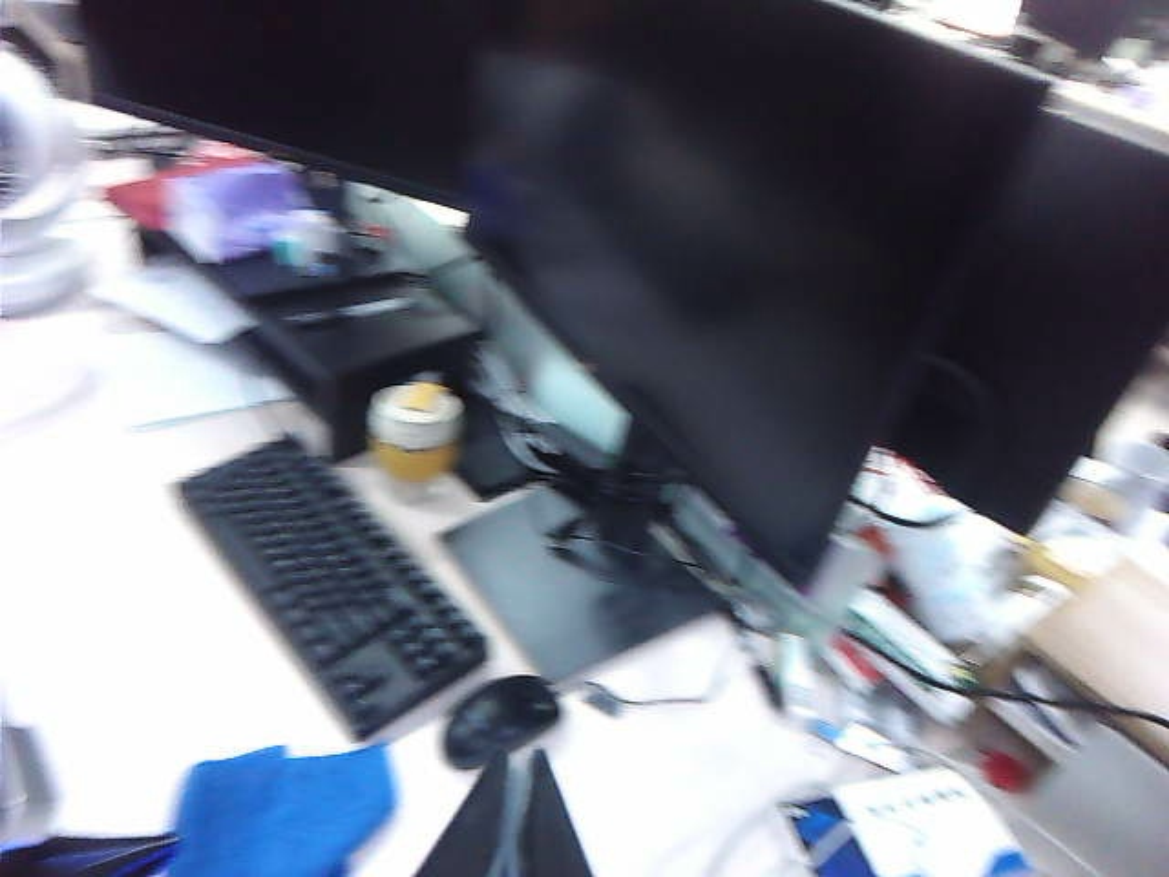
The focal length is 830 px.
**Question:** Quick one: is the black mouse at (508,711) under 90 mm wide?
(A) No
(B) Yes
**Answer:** (B)

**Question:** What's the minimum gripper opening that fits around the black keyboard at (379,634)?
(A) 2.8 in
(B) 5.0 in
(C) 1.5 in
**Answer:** (B)

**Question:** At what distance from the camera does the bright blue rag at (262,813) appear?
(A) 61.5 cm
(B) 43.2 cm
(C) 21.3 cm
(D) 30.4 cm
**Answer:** (A)

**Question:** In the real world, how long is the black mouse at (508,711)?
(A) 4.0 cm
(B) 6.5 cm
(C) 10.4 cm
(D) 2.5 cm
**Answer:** (C)

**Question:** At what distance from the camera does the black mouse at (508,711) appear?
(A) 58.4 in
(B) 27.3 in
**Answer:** (B)

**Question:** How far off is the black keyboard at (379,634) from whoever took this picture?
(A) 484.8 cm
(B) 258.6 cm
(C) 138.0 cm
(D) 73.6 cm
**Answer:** (D)

